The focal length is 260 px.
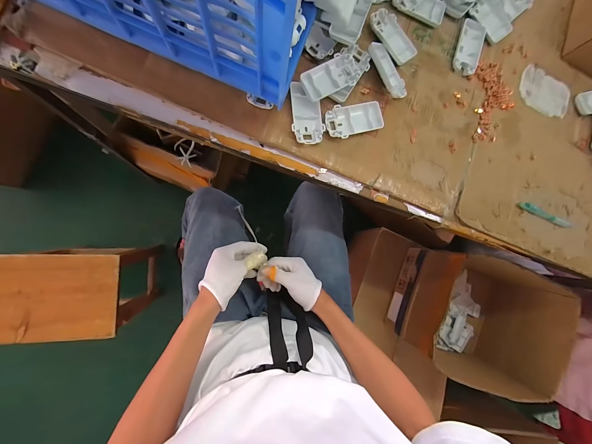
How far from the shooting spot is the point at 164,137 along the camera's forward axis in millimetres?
637

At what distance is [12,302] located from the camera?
0.596 metres

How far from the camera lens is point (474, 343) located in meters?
0.835

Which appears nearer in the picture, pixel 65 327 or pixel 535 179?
pixel 535 179

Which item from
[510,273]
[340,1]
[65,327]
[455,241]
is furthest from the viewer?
[455,241]

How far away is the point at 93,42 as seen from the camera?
34.7cm

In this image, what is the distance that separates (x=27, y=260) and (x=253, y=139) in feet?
2.138

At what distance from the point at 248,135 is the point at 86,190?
0.953 meters

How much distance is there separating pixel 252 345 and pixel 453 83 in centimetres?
56.7

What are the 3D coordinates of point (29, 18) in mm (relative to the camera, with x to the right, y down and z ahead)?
(-340, -260, 326)

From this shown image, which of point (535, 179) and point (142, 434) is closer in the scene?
point (142, 434)

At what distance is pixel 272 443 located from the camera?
25.1cm

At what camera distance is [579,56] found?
479mm

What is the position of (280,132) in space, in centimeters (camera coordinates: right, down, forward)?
(-2.5, -14.0, 39.9)

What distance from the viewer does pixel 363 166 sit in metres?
0.424

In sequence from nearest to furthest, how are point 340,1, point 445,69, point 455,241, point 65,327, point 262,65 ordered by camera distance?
point 262,65, point 340,1, point 445,69, point 65,327, point 455,241

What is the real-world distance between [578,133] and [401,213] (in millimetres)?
387

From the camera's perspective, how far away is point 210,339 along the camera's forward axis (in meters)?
0.441

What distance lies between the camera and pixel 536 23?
490 mm

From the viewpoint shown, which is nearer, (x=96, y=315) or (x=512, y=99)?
(x=512, y=99)

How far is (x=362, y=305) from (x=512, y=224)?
512 mm

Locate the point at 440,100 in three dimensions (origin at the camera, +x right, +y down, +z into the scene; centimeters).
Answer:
(25.2, -21.2, 44.6)

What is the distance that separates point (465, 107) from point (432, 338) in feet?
1.656
